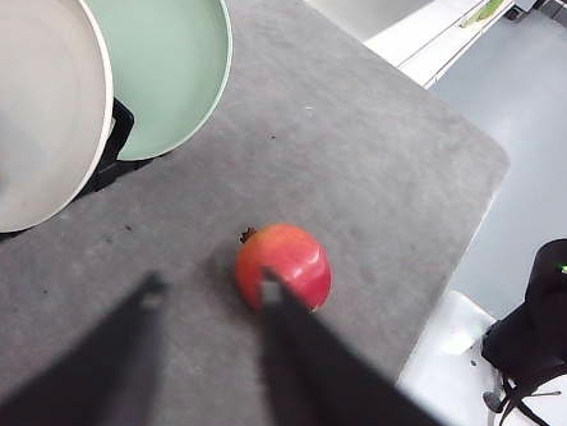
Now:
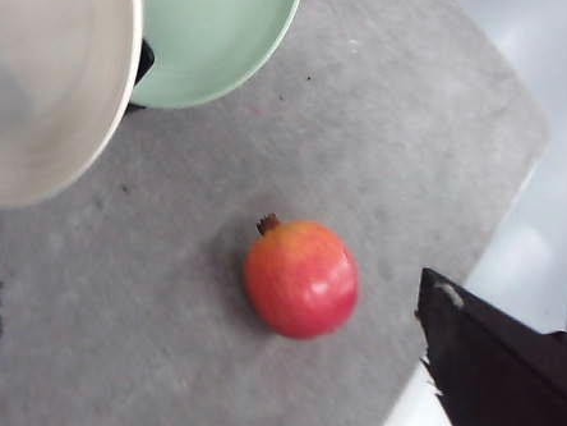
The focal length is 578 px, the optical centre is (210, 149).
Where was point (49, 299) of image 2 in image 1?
[76, 310]
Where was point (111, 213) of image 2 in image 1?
[120, 245]
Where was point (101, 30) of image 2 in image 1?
[87, 84]
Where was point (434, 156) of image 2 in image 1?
[398, 185]
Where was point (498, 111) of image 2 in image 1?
[452, 147]
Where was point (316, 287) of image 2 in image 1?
[291, 268]
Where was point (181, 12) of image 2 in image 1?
[152, 85]
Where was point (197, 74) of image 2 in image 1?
[170, 127]
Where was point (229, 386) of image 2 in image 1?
[238, 370]
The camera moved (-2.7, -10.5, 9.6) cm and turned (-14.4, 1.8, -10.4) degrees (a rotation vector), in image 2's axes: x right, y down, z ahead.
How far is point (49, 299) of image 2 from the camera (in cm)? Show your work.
Same point in image 1: (76, 310)
Lens distortion: small
With the camera's turn undone = (76, 310) rotated by (14.4, -1.8, 10.4) degrees = (48, 135)
Shift in y = 135 - 299 = -164 px
Pixels from centre = 135 - 149 = -14 px
Depth = (focal length * move down - pixels from centre * move ahead) / shift = (578 * (-10.5) - (-14) * 9.6) / (-164) = (-6069 - (-134.4)) / (-164) = -5934.6 / (-164) = 36.2 cm
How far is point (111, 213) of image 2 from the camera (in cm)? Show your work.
Same point in image 1: (120, 245)
Lens distortion: small
With the camera's turn undone = (120, 245) rotated by (14.4, -1.8, 10.4) degrees = (99, 80)
Shift in y = 80 - 213 = -133 px
Pixels from centre = 80 - 149 = -69 px
Depth = (focal length * move down - pixels from centre * move ahead) / shift = (578 * (-10.5) - (-69) * 9.6) / (-133) = (-6069 - (-662.4)) / (-133) = -5406.6 / (-133) = 40.7 cm
